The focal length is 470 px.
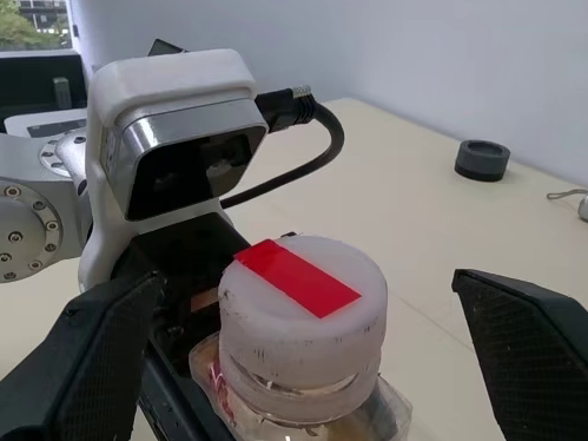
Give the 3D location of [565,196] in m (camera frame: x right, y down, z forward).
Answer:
(0.342, -0.030, 0.612)

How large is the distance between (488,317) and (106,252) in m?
0.13

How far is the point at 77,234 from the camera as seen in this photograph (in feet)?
0.72

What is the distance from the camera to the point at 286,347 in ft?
0.32

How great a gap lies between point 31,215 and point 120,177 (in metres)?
0.09

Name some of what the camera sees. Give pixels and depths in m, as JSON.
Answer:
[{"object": "white cap", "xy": [302, 293], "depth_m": 0.109}]

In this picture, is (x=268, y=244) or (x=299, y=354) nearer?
(x=299, y=354)

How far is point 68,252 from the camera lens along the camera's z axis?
225mm

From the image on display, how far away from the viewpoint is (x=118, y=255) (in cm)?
17.4

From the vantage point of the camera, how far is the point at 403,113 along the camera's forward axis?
85.4cm

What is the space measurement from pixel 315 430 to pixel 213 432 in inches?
1.14

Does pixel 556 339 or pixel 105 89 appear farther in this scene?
pixel 105 89

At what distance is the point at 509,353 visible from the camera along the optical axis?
0.09m

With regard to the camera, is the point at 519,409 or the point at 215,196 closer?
the point at 519,409

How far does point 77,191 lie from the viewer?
208mm

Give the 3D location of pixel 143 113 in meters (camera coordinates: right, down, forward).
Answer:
(-0.041, -0.029, 0.126)

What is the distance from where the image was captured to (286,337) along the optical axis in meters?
0.10

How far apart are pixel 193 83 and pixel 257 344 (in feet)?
0.26
